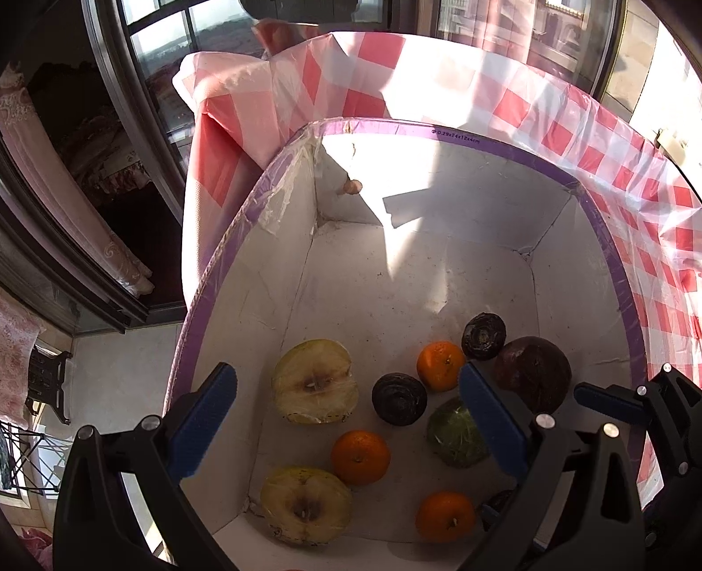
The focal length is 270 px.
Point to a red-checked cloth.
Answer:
[615,143]

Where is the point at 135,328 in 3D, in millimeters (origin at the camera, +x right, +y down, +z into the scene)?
(-1007, 195, 978)

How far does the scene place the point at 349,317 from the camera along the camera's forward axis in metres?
0.234

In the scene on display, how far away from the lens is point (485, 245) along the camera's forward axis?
0.267 metres

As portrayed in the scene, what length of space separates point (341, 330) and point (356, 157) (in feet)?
0.483

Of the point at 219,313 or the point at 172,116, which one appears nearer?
the point at 219,313

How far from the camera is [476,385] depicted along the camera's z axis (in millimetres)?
95

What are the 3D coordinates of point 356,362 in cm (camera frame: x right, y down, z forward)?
(0.5, 6.2, 21.5)

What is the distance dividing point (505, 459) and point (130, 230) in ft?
5.852

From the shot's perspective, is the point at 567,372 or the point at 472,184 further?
the point at 472,184

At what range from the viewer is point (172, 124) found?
1.042 meters

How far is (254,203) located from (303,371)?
11.6cm

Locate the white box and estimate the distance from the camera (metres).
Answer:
[438,272], 0.254 metres

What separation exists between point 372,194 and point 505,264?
156 mm

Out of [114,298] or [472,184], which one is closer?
[472,184]

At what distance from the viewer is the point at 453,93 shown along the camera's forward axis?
0.312m

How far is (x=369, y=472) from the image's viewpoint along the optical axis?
0.489 feet

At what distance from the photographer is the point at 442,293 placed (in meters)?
0.244

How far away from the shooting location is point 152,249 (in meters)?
1.132
